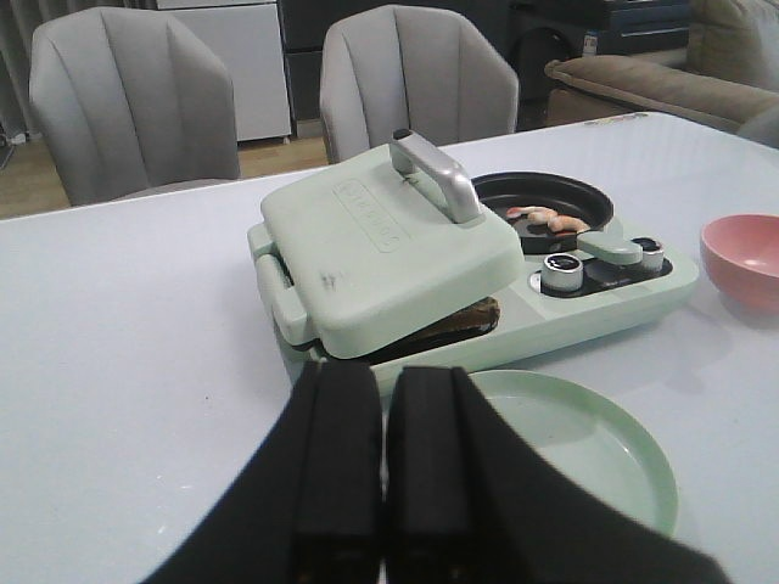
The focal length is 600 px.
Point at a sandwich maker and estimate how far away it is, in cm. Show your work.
Location: (391, 268)
Edge pixels: (442, 151), (501, 363)
Span in pixels = √((501 − 442)² + (363 − 151)²) = 220 px
Actual span ≈ 17.4 cm
Depth = focal length × actual span / span in pixels = 600 × 17.4 / 220 = 47.5 cm
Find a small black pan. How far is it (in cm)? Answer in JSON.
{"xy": [502, 191], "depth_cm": 67.7}
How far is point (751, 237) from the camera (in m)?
0.63
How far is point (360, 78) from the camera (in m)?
1.38
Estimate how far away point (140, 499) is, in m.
0.40
